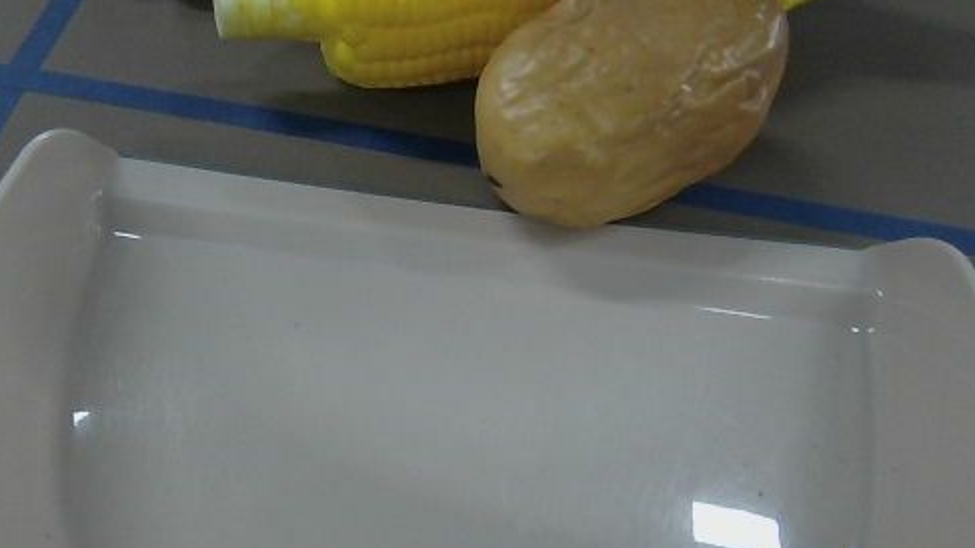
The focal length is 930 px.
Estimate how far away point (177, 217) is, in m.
0.26
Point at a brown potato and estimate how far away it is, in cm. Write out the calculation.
Pixel: (631, 91)
Opposite edges: (484, 169), (781, 8)
Apparent span = sqrt((781 - 484)^2 + (169 - 8)^2) = 338 px
Actual span ≈ 8.8 cm
Depth = focal length * actual span / apparent span = 930 * 8.8 / 338 = 24.2 cm
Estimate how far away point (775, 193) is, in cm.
27.5
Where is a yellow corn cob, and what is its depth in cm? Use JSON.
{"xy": [409, 1], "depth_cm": 24.9}
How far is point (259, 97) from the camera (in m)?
0.29
